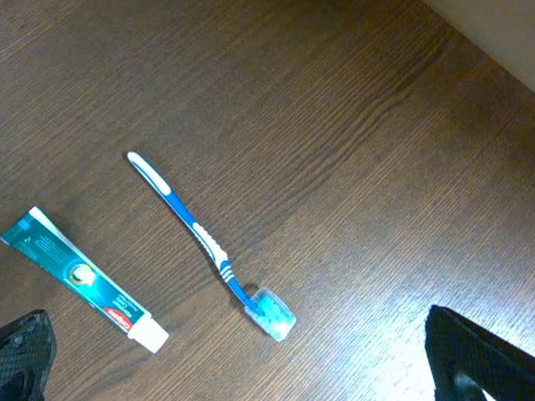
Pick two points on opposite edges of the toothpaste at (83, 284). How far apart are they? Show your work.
Physical size ≈ 14.4 cm
Opposite edges: (18, 222), (155, 352)
Size in pixels = √((155 − 18)² + (352 − 222)²) = 189 px
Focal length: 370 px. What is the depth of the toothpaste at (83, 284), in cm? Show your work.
Distance = focal length × physical size ÷ size in pixels = 370 × 14.4 ÷ 189 = 28.2 cm
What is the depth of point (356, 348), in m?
0.28
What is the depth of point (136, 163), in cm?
29.7
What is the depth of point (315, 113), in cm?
33.1
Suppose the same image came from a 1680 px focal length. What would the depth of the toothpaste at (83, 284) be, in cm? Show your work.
Distance = focal length × physical size ÷ size in pixels = 1680 × 14.4 ÷ 189 = 128.0 cm
